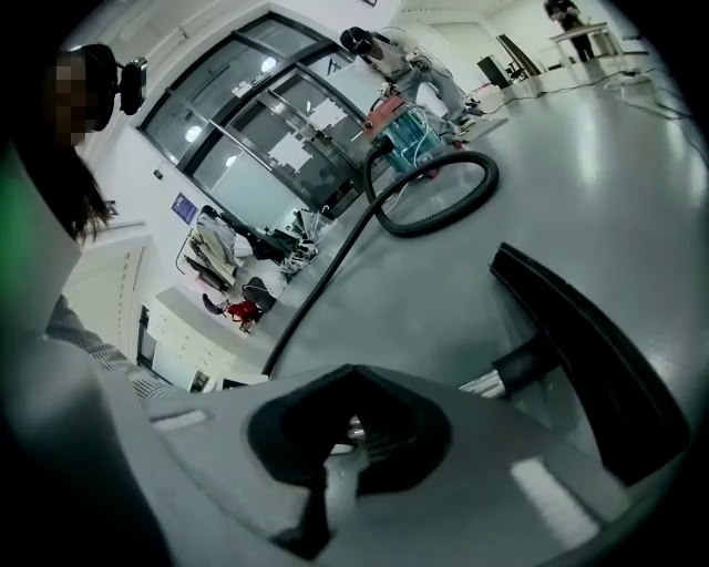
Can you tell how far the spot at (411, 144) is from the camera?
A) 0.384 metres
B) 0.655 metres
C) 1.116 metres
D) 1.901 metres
B)
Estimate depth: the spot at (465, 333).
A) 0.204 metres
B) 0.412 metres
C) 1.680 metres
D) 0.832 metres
A)
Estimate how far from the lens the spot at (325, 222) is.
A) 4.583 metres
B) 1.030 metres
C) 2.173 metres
C)
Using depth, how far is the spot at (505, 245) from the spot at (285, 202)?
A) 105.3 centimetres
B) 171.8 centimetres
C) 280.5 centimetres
C)
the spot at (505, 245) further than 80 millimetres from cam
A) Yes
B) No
A)
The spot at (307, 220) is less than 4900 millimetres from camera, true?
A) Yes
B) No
A)
